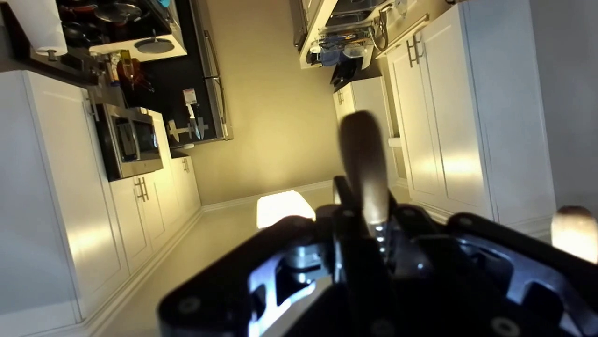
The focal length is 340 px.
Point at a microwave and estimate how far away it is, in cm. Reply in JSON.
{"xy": [123, 124], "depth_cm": 196.3}
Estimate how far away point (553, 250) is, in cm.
10.7
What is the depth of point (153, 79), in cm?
298.6
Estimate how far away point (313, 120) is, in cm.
410.3
